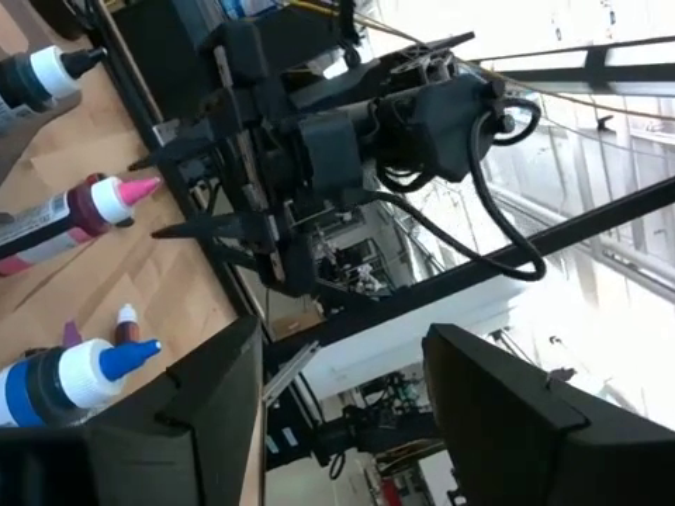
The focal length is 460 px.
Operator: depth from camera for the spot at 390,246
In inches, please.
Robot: Around 159.2 in.
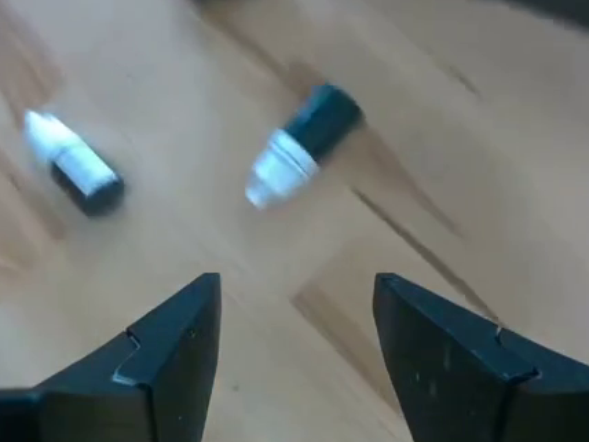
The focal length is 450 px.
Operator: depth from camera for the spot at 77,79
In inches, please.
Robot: Around 7.0 in.
